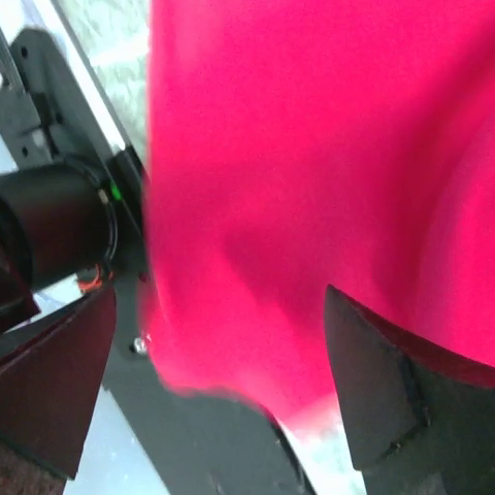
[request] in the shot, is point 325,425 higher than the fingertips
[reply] no
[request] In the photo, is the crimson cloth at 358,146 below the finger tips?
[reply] no
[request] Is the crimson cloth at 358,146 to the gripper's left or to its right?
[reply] right
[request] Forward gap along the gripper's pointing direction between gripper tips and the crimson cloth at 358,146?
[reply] 0.055 meters
